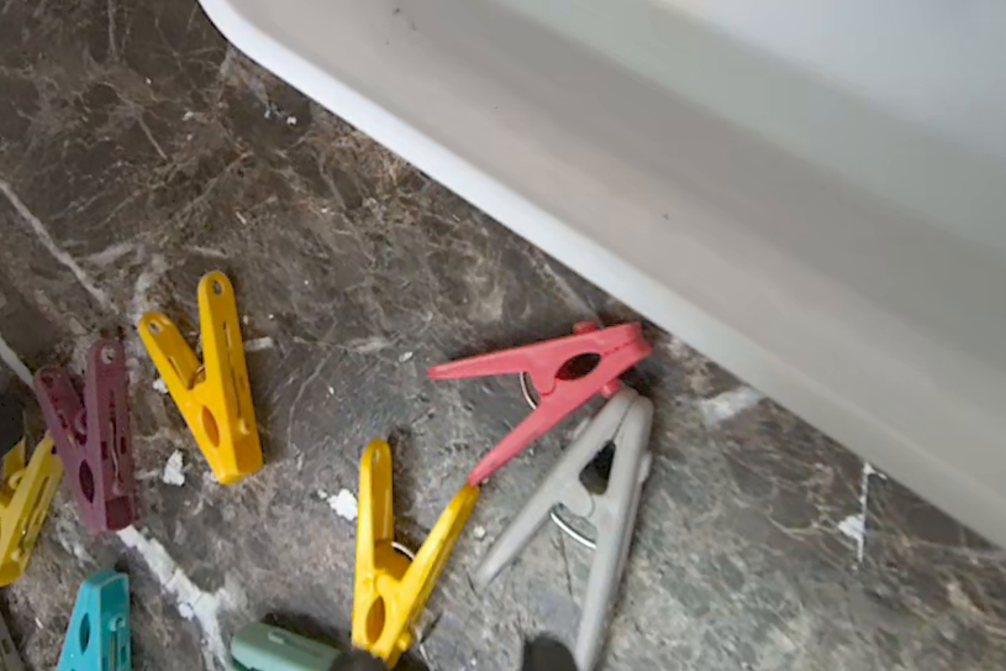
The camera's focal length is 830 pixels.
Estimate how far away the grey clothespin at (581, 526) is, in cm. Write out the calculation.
Real span: about 2.5 cm
Opposite edges: (521, 511), (630, 539)
Apparent span = sqrt((630 - 521)^2 + (539 - 511)^2) = 113 px
Depth = focal length * real span / apparent span = 830 * 2.5 / 113 = 18.4 cm
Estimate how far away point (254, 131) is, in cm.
25.2
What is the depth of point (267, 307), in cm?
24.8
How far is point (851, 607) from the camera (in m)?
0.18
